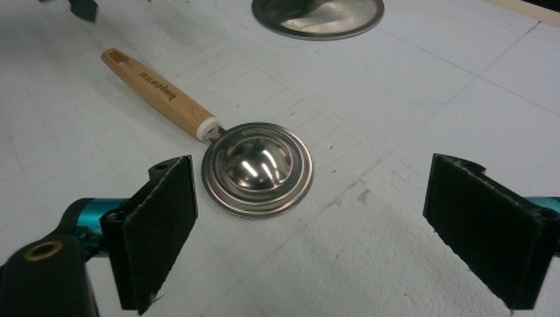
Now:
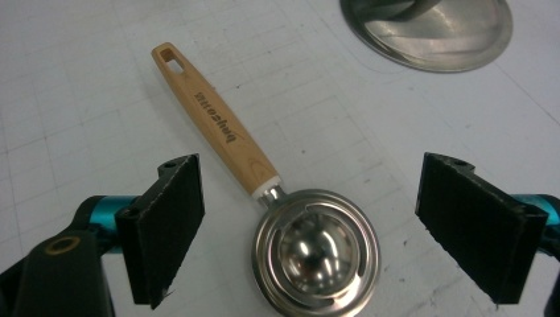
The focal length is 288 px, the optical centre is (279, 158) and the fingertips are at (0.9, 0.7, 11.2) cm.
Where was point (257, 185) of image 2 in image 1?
[198, 124]
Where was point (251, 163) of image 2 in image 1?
[191, 110]
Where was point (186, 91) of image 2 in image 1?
[132, 73]
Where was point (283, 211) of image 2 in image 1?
[223, 140]
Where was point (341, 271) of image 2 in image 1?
[281, 176]
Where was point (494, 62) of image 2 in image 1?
[377, 27]
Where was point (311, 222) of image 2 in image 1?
[250, 144]
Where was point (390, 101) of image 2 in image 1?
[302, 62]
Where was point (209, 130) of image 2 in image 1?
[153, 95]
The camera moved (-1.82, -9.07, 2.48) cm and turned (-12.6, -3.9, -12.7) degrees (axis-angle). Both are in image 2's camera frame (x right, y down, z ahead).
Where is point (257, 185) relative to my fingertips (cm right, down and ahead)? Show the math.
Match in image 1: (198, 124)
Lens distortion: small
Corrected for the turn = (198, 124) rotated by (12.6, 3.9, 12.7) degrees = (232, 43)
Disparity in y = 43 - 185 = -142 px
Pixels from centre = 43 - 158 = -115 px
Depth = (focal length × move down - pixels from centre × move ahead) / disparity = (288 × (-9.07) - (-115) × 2.48) / (-142) = (-2612.16 - (-285.2)) / (-142) = -2326.96 / (-142) = 16.4 cm
Right of the camera = (x - centre x) × depth / focal length = (257 - 279) × 16.4 / 288 = -1.3 cm
Down from the camera = (y - centre y) × depth / focal length = (185 - 158) × 16.4 / 288 = 1.5 cm
From the fingertips = (right, down, depth) - fingertips = (-1.3, 1.5, 16.4) - (0.9, 0.7, 11.2) = (-2.2, 0.8, 5.2) cm
Would the fingertips close on that exact spot? no
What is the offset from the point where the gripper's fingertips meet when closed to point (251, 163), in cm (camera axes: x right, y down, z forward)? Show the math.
Match in image 1: (191, 110)
Lens distortion: small
Corrected for the turn = (191, 110) rotated by (12.6, 3.9, 12.7) degrees = (227, 26)
Disparity in y = 26 - 163 = -137 px
Pixels from centre = 26 - 158 = -132 px
Depth = (focal length × move down - pixels from centre × move ahead) / disparity = (288 × (-9.07) - (-132) × 2.48) / (-137) = (-2612.16 - (-327.36)) / (-137) = -2284.8 / (-137) = 16.7 cm
Right of the camera = (x - centre x) × depth / focal length = (251 - 279) × 16.7 / 288 = -1.6 cm
Down from the camera = (y - centre y) × depth / focal length = (163 - 158) × 16.7 / 288 = 0.3 cm
From the fingertips = (right, down, depth) - fingertips = (-1.6, 0.3, 16.7) - (0.9, 0.7, 11.2) = (-2.5, -0.4, 5.5) cm
Would the fingertips close on that exact spot? no
